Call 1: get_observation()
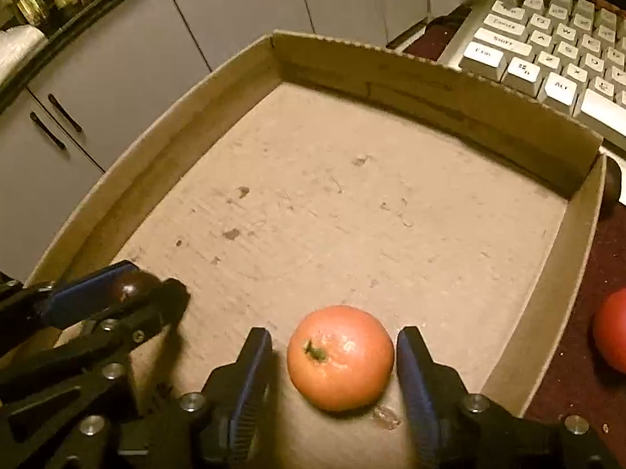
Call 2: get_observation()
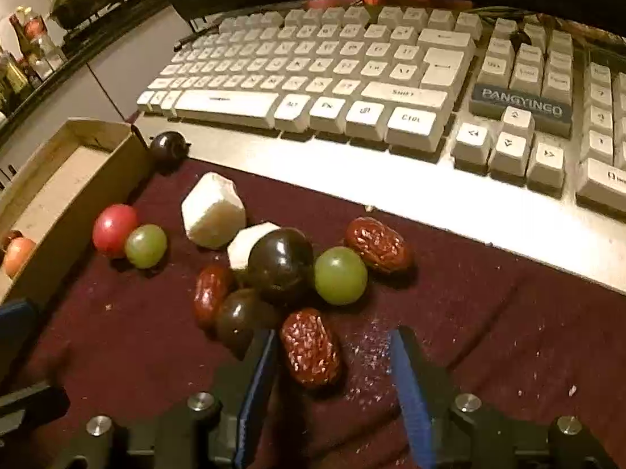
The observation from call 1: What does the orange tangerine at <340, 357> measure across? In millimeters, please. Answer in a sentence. The estimated width of the orange tangerine at <340, 357> is 34 mm.
